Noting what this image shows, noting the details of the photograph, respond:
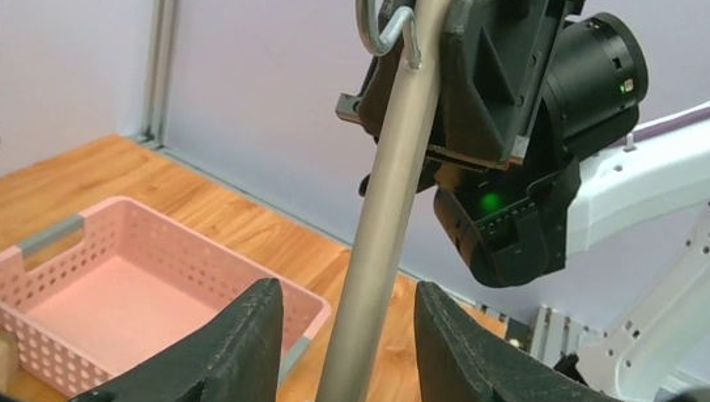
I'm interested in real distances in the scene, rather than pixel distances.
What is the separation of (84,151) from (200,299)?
0.367 meters

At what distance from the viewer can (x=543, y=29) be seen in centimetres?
23.8

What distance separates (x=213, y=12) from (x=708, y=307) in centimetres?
77.9

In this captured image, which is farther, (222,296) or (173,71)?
(173,71)

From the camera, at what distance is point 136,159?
35.23 inches

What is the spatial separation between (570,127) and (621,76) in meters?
0.036

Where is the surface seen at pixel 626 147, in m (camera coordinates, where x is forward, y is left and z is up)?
(0.358, -0.171, 0.034)

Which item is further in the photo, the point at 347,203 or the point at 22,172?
the point at 347,203

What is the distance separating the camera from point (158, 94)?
3.211 feet

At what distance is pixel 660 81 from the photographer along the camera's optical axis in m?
0.696

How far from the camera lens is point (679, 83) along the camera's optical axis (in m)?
0.690

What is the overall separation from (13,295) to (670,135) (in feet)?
1.946

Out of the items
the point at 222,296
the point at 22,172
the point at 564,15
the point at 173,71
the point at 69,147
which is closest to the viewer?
the point at 564,15

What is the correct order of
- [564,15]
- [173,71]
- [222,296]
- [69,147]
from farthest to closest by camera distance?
1. [173,71]
2. [69,147]
3. [222,296]
4. [564,15]

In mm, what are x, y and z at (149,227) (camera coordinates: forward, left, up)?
(662, 243, -31)

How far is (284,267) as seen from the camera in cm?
77.1

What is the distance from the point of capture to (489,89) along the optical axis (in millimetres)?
208

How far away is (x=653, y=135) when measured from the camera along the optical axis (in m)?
0.363

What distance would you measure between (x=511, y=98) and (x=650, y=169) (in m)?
0.184

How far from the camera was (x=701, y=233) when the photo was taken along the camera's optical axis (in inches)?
17.62

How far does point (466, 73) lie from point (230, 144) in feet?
2.803

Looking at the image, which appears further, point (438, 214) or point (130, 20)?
point (130, 20)

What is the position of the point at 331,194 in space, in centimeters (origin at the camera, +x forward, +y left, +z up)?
(94.0, 3.9, 1.0)
